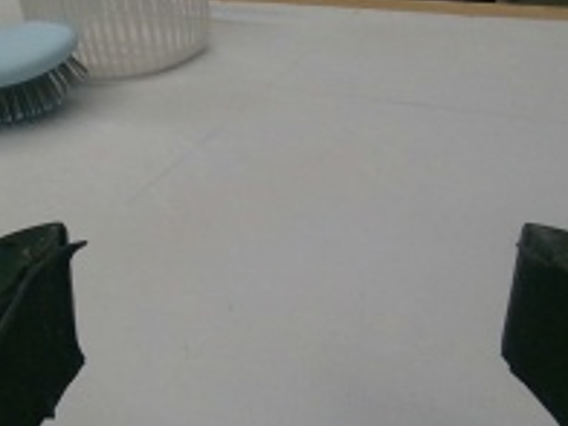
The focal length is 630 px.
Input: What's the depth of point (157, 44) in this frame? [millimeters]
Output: 390
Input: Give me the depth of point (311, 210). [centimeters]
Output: 26.3
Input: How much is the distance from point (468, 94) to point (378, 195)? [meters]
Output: 0.112
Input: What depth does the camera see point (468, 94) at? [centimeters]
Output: 34.8
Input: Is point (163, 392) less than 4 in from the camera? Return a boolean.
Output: False
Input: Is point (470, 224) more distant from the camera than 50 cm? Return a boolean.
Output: False
